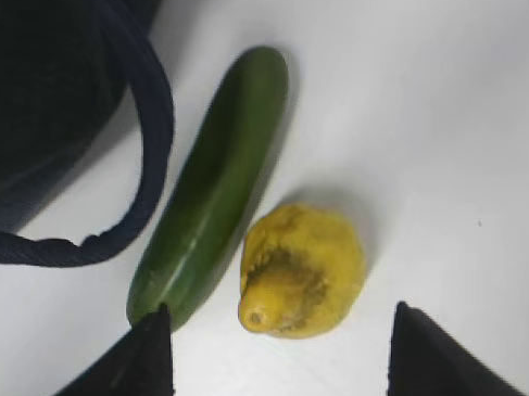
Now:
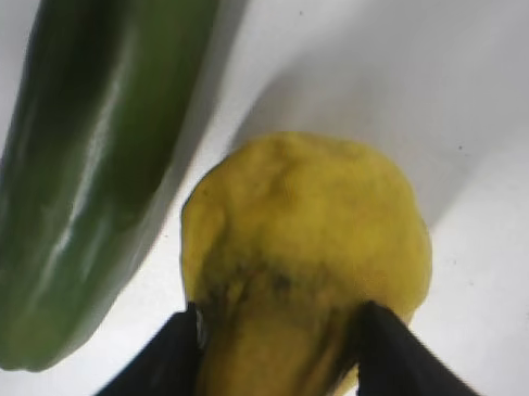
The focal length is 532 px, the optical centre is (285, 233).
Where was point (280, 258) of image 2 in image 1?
[290, 243]
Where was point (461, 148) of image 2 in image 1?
[385, 220]
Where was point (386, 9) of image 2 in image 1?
[343, 155]
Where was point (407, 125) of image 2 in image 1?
[357, 209]
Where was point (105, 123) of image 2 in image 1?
[216, 196]
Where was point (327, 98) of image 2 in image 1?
[317, 196]
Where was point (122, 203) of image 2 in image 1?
[217, 235]
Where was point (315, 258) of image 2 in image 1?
[305, 244]
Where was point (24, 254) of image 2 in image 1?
[168, 259]
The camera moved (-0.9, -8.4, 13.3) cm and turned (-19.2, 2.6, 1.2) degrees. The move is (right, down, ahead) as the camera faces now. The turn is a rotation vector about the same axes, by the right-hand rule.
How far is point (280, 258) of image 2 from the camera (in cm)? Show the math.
In image 1: (290, 243)
Lens distortion: small
With the camera's turn undone = (290, 243) rotated by (19.2, -2.6, -1.2) degrees = (264, 59)
Shift in y = 59 - 258 = -199 px
Pixels from centre = 59 - 233 = -174 px
Depth = (focal length * move down - pixels from centre * move ahead) / shift = (532 * (-8.4) - (-174) * 13.3) / (-199) = (-4468.8 - (-2314.2)) / (-199) = -2154.6 / (-199) = 10.8 cm
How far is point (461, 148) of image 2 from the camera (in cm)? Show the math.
In image 1: (385, 220)
Lens distortion: small
With the camera's turn undone = (385, 220) rotated by (19.2, -2.6, -1.2) degrees = (364, 32)
Shift in y = 32 - 148 = -116 px
Pixels from centre = 32 - 233 = -201 px
Depth = (focal length * move down - pixels from centre * move ahead) / shift = (532 * (-8.4) - (-201) * 13.3) / (-116) = (-4468.8 - (-2673.3)) / (-116) = -1795.5 / (-116) = 15.5 cm
